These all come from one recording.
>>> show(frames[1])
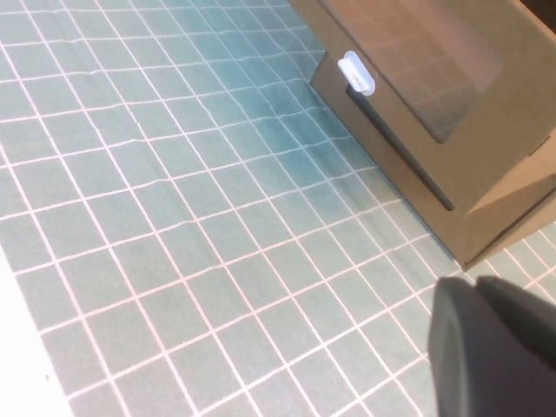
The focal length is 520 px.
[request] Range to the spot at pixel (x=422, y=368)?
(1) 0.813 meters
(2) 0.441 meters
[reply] 2
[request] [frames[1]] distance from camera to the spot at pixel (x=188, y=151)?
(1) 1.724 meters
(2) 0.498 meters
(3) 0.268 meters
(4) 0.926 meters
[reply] 2
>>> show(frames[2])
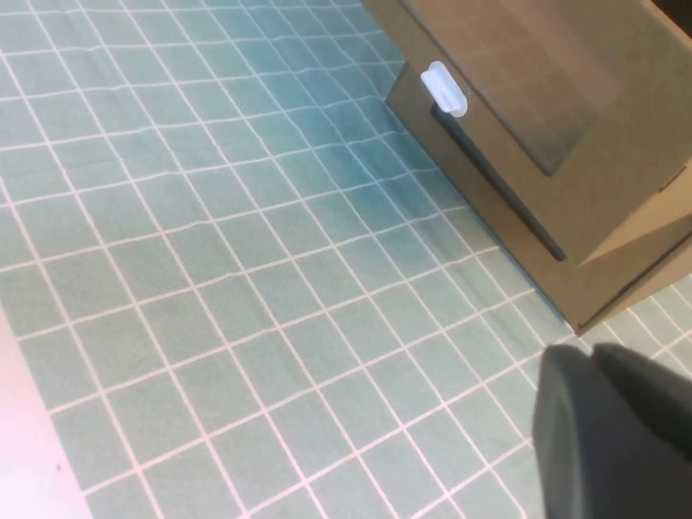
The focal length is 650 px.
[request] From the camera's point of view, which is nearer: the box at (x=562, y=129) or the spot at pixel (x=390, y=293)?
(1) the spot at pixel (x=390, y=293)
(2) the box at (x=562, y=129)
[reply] 2
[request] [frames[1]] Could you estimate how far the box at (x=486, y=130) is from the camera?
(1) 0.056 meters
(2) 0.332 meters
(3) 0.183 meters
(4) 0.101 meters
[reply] 2
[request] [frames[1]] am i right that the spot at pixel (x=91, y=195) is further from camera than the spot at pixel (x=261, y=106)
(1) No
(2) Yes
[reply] 1
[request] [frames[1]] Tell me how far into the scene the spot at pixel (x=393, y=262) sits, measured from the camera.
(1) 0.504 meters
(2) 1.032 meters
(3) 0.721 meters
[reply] 1
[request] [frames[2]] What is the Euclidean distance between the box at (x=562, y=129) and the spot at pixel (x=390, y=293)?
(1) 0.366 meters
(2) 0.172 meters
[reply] 2
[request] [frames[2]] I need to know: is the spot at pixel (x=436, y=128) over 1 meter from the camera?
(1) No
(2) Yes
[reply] 1
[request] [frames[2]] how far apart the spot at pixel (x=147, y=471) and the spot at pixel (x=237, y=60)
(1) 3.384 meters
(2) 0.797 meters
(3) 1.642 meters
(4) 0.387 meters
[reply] 4
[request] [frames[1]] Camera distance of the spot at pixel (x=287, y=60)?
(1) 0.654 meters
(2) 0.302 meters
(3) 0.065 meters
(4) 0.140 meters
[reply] 1
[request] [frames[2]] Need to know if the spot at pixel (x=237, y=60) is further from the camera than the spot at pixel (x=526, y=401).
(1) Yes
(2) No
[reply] 1
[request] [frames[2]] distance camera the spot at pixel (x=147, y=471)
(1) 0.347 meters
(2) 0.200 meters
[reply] 1
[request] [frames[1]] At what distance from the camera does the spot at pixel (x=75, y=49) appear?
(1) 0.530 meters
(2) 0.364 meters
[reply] 1
